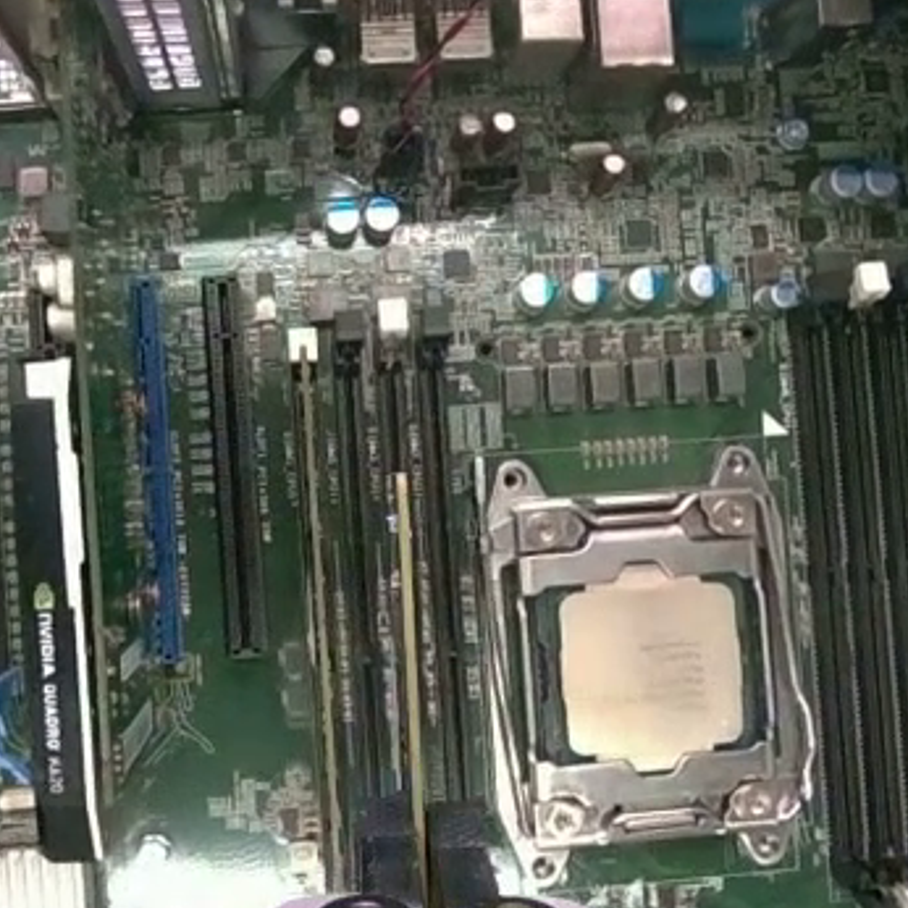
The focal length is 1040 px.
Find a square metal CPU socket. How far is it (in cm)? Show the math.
Pixel: (649, 673)
Endpoints: (638, 495), (659, 838)
Size in pixels = √((659 − 638)² + (838 − 495)²) = 344 px
Real size ≈ 8.3 cm
Distance = focal length × real size ÷ size in pixels = 1040 × 8.3 ÷ 344 = 25.1 cm
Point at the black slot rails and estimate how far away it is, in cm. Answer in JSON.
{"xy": [355, 594], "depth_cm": 25.0}
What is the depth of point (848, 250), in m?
0.260
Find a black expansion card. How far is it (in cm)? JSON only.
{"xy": [59, 594], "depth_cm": 18.0}
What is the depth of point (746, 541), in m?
0.251
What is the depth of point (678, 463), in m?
0.256
